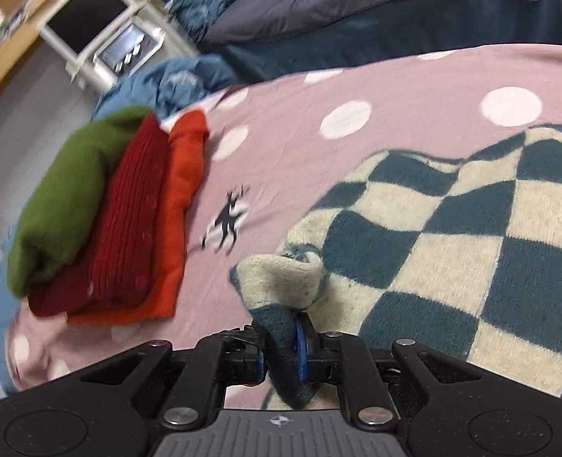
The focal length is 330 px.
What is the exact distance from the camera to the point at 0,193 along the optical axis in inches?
44.94

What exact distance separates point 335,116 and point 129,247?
285 millimetres

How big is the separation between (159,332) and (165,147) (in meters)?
0.239

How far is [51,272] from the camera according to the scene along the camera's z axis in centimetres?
31.0

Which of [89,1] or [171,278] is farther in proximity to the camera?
[89,1]

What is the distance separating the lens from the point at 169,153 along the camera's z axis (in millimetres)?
427

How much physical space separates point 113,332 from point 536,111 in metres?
0.535

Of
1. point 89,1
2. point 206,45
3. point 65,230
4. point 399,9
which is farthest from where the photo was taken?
point 206,45

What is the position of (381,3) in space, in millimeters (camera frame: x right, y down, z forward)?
(244, -556, 648)

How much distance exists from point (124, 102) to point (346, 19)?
2.026ft

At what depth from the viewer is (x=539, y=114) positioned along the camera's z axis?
0.225m

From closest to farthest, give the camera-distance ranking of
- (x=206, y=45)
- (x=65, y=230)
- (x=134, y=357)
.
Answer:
1. (x=134, y=357)
2. (x=65, y=230)
3. (x=206, y=45)

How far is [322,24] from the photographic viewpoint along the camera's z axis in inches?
33.48

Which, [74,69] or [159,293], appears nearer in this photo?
[159,293]

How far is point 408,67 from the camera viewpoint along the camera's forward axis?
1.219 feet

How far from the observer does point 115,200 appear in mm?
332

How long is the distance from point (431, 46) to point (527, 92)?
548 mm

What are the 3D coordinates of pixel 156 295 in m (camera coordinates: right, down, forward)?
(-0.142, 0.075, 0.353)

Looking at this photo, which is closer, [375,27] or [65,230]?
[65,230]

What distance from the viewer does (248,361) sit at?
0.093 metres

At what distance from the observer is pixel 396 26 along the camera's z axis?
0.683 meters

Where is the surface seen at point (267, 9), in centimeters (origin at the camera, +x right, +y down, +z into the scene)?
(-4.9, -78.2, 99.3)

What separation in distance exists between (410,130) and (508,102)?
0.112 metres
